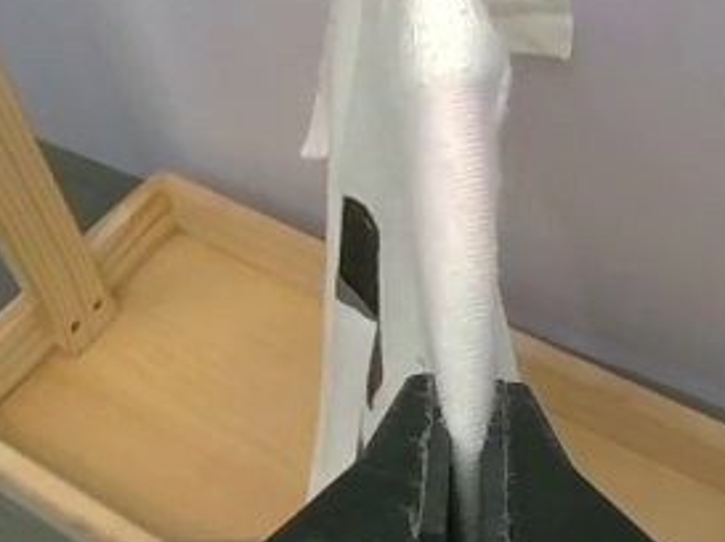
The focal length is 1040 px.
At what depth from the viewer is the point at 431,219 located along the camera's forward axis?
12.2 centimetres

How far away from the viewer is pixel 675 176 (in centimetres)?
54.3

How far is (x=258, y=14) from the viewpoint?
63.2cm

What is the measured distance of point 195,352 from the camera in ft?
2.379

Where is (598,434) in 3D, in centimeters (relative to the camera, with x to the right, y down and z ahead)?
(14.9, 10.3, 64.3)

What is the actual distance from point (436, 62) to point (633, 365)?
0.594 metres

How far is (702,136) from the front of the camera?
0.514 meters

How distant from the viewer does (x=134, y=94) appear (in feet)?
2.529

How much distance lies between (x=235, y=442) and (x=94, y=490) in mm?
89

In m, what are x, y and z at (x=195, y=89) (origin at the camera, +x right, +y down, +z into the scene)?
(-0.111, -0.123, 0.724)

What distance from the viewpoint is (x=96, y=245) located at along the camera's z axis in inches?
29.07

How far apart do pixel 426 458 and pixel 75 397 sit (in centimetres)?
63.7

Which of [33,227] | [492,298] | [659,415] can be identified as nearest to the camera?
[492,298]

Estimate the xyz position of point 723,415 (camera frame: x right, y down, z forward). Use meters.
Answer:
(0.235, 0.094, 0.654)

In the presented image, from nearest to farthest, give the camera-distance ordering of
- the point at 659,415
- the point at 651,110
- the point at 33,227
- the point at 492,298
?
the point at 492,298 < the point at 651,110 < the point at 659,415 < the point at 33,227

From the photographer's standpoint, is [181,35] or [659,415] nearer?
[659,415]

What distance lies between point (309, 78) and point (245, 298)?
17.8cm

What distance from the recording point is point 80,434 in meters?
0.693

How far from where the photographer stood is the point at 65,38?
30.12 inches

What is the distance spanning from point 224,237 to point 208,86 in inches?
4.50

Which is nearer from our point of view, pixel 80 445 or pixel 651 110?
pixel 651 110

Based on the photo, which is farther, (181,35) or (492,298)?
(181,35)

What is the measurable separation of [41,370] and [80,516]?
0.510 feet
